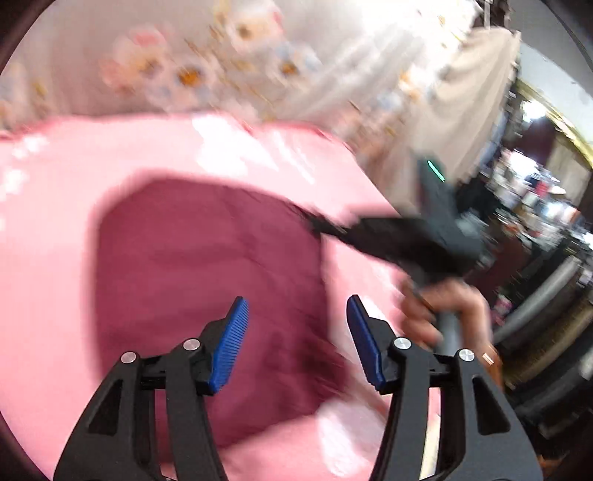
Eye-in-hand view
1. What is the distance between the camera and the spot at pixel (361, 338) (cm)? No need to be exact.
roughly 9 cm
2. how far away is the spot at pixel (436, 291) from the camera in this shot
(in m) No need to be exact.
roughly 0.16 m
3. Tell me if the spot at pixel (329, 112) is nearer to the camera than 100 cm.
yes
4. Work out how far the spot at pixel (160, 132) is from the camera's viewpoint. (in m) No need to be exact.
roughly 0.46 m
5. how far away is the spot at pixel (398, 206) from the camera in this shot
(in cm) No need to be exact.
roughly 106 cm
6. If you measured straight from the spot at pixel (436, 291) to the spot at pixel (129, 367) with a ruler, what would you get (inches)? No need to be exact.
roughly 8 in
